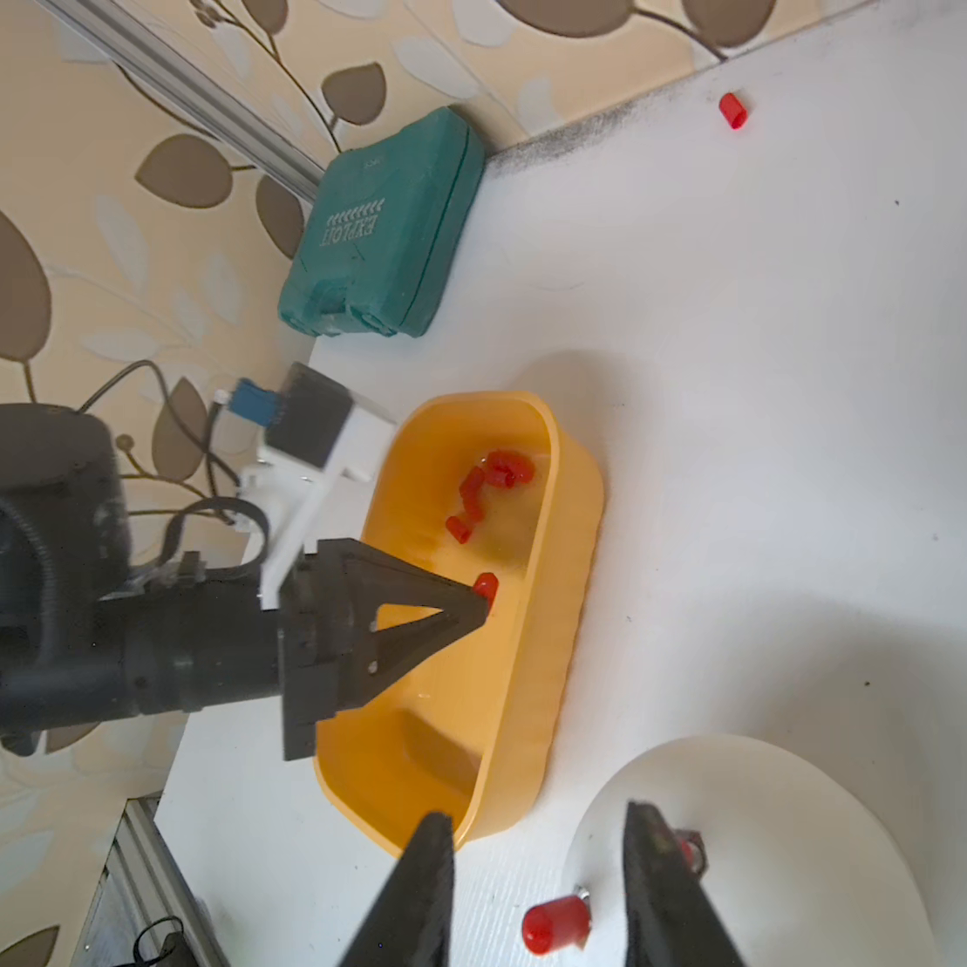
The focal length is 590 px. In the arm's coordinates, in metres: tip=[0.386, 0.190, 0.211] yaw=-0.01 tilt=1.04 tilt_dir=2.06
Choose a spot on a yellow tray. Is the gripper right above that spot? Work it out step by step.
Yellow tray: pixel (447, 743)
Spot straight below the gripper: (759, 819)
Offset right in the image ≈ -0.239 m
Offset up in the image ≈ 0.030 m
Image right, in the arm's axes = (cos(yaw), sin(yaw)) = (cos(-0.01), sin(-0.01)) = (1.000, -0.010)
Image up, in the arm's axes = (-sin(yaw), cos(yaw)) = (0.010, 1.000)
Move = offset right * image right + offset up * image up = -0.239 * (1.000, -0.010) + 0.030 * (0.010, 1.000) = (-0.239, 0.032) m
Goal = tip + move = (0.386, 0.190) + (-0.239, 0.032) = (0.147, 0.222) m
Distance to move = sqrt((-0.239)^2 + 0.032^2) = 0.241 m
Lined up (within 0.02 m)? 0.241 >= 0.02, so no
